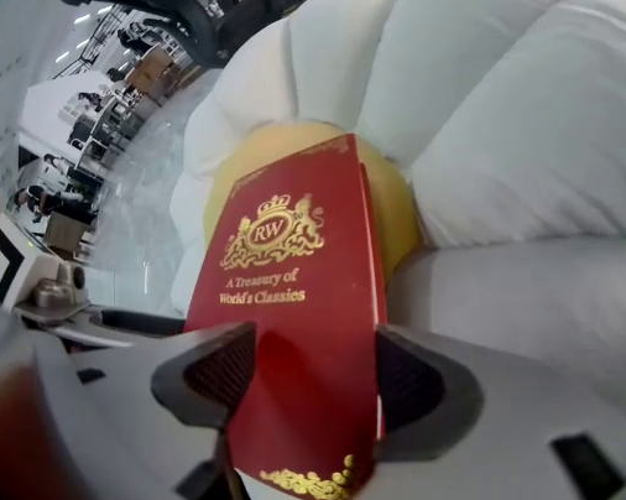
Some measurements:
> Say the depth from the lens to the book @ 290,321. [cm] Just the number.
11.3
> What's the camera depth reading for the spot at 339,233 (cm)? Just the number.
12.1
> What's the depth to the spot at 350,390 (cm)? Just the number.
8.8
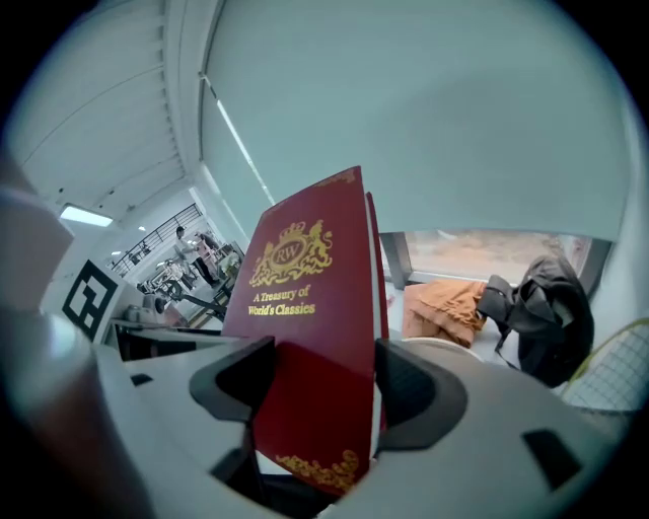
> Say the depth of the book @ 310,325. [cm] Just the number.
9.1
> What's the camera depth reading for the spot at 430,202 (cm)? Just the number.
41.0
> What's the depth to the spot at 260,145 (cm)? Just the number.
79.5
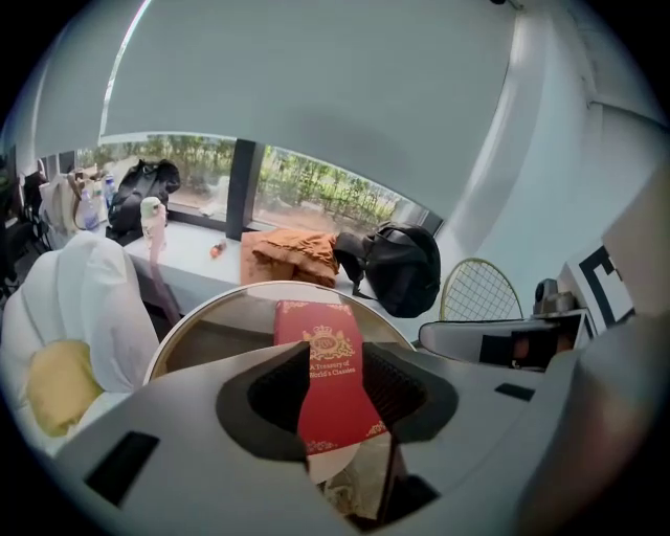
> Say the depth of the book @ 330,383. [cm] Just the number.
21.8
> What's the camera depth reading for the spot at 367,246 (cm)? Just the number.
54.9
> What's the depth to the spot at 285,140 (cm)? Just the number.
40.5
